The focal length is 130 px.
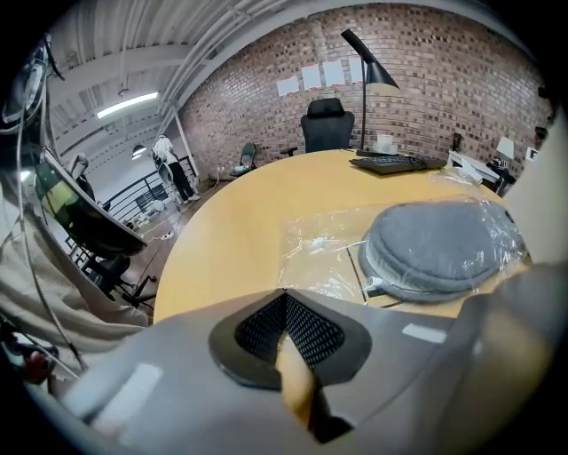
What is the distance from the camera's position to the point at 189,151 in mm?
3255

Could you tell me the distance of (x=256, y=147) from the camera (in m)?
2.140

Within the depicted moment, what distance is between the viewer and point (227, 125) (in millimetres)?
2126

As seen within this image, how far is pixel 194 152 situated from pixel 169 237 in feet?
9.588

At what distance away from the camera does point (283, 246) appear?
163 mm

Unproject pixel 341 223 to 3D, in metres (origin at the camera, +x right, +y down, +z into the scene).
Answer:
(0.079, -0.004, 0.175)

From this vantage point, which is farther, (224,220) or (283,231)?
(224,220)

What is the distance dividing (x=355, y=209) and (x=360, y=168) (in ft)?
0.758

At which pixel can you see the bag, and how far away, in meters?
[319,252], 0.144 meters

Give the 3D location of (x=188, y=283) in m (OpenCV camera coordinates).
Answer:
(-0.120, 0.072, 0.142)

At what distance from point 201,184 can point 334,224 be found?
14.432 feet

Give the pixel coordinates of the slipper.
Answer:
(434,249)

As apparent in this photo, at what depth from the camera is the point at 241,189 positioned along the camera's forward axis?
361 millimetres

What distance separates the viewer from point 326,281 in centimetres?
11.6

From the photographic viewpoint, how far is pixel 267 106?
155.6 centimetres

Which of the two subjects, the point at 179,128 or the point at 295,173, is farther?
the point at 179,128

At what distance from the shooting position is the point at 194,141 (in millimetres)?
2939

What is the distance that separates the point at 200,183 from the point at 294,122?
3.306m

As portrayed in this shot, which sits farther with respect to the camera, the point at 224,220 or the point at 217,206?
the point at 217,206
